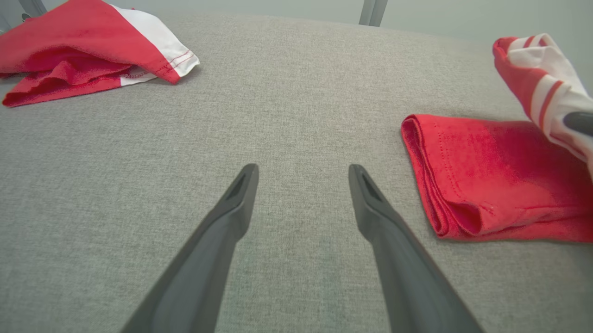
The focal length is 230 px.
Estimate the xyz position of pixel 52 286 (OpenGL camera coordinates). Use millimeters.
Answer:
(-126, -66, -108)

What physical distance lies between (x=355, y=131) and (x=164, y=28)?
203 millimetres

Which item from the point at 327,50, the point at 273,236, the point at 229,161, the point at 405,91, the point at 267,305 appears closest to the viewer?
the point at 267,305

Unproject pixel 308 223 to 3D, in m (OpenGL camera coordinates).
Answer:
(0.007, -0.040, -0.140)

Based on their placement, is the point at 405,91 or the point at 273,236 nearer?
the point at 273,236

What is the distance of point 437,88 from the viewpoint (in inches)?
9.49

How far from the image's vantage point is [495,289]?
4.94 inches

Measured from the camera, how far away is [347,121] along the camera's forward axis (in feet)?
0.641

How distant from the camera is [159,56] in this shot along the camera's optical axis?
0.650 feet

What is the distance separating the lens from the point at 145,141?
16.7 cm

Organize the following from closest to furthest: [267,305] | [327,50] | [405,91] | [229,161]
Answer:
[267,305] → [229,161] → [405,91] → [327,50]

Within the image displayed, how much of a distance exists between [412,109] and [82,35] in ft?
1.042

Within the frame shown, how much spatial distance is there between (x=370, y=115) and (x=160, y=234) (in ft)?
0.600

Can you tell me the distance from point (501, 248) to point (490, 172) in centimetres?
5.0

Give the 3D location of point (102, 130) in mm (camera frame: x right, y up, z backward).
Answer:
(-150, 22, -171)

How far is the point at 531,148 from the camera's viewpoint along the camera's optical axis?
0.534 feet

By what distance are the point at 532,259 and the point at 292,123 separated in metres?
0.188

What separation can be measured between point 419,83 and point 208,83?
0.219 metres

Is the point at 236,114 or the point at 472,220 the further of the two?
the point at 236,114

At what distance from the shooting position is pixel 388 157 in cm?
17.5

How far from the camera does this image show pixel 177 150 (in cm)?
16.4

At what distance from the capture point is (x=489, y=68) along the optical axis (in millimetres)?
287

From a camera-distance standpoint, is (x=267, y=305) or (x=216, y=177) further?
(x=216, y=177)
